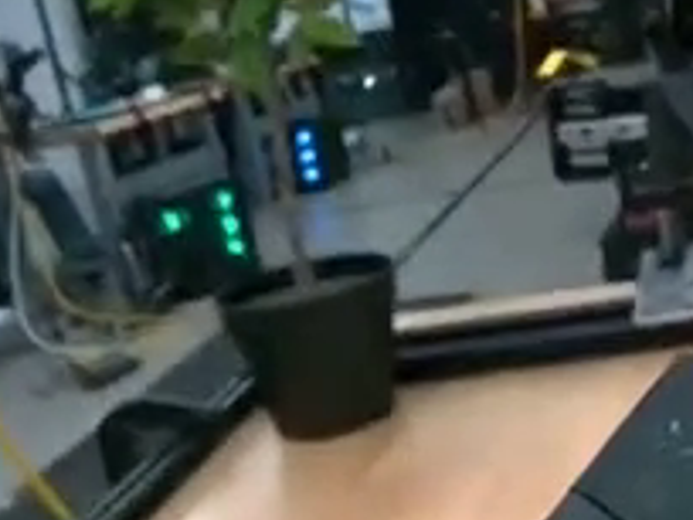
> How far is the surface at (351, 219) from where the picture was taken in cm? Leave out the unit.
527
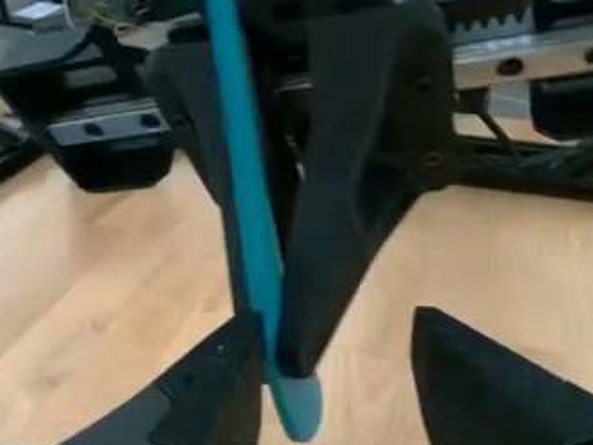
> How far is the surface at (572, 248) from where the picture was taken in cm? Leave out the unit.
44
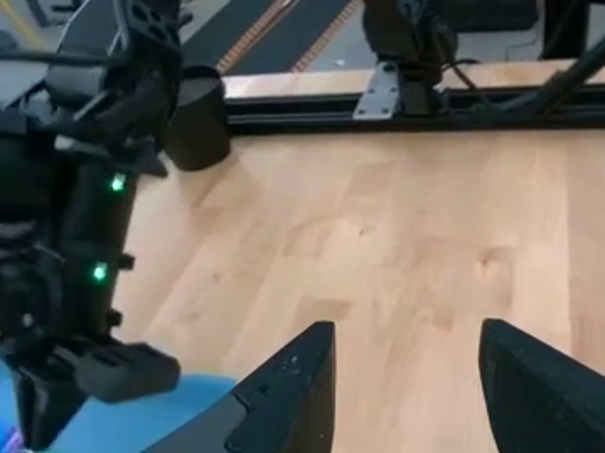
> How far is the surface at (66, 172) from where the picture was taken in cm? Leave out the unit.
35
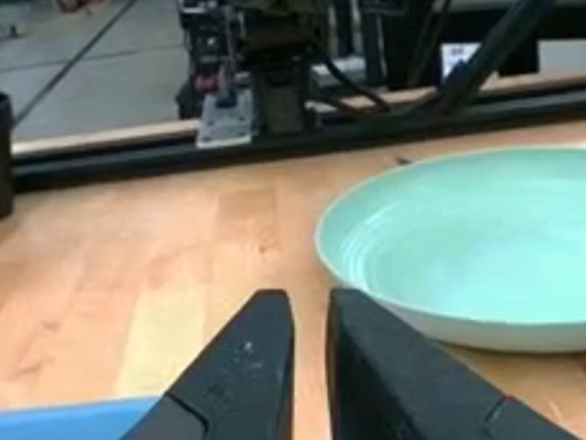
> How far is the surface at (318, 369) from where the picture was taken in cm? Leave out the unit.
43
